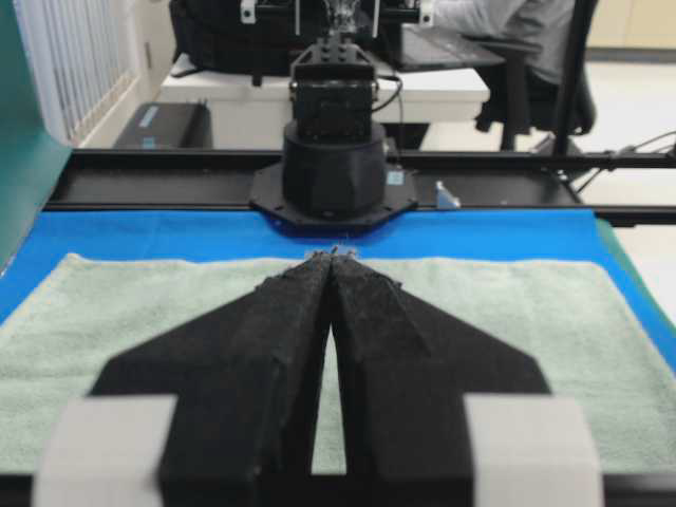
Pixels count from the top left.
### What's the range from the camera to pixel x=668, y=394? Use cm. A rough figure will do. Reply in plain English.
Relative to the camera, pixel x=668, y=394 sits at a depth of 9 cm.

